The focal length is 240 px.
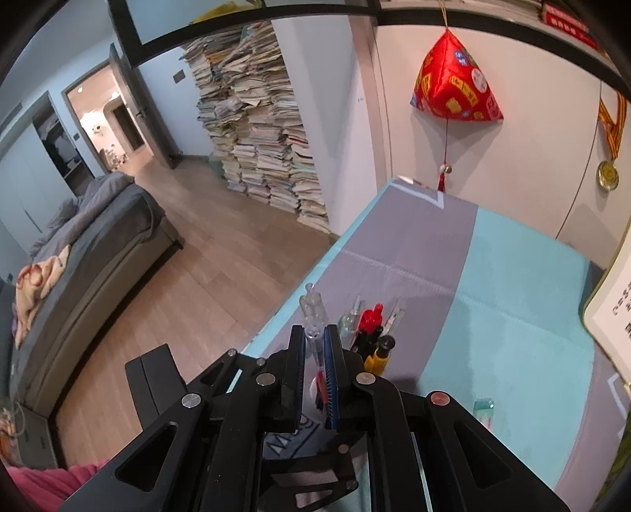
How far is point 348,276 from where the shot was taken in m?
0.312

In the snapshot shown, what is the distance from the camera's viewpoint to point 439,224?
0.330 m

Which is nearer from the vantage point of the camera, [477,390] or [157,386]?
[157,386]

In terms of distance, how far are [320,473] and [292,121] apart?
940 millimetres

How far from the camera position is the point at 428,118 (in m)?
0.447

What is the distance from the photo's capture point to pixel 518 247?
10.59 inches

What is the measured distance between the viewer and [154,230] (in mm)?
1101

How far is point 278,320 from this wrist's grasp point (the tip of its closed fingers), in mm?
175

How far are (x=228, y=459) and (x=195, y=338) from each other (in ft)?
3.377

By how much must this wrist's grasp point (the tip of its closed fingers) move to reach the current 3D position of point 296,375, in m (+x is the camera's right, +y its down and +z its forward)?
(-0.007, 0.003, -0.046)

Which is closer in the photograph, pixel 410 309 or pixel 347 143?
pixel 410 309

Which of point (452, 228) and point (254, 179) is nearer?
point (452, 228)

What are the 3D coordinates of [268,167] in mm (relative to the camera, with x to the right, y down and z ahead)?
(-215, -483, 1076)

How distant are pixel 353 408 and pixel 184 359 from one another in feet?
3.347

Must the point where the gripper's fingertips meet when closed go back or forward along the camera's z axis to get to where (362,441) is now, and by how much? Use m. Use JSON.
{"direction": "forward", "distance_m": 0.061}

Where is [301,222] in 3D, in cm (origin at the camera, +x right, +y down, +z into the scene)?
(-5.9, -22.8, 119.2)

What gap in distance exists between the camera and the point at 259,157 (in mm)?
1079

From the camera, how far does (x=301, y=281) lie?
979 mm

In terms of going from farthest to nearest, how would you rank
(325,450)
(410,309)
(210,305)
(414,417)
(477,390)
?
(210,305)
(410,309)
(477,390)
(325,450)
(414,417)

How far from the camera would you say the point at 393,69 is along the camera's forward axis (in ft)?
1.300

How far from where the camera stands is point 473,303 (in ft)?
0.804

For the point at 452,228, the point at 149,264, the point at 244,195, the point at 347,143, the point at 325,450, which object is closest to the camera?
the point at 325,450

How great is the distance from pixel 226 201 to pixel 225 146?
410mm

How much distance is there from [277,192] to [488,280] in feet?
3.692

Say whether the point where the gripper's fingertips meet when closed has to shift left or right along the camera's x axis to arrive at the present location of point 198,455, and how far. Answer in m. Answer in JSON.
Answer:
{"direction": "left", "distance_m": 0.036}

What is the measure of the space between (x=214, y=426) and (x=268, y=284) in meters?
0.957

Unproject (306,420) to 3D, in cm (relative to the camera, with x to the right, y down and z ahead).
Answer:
(-0.8, 15.6, 21.5)
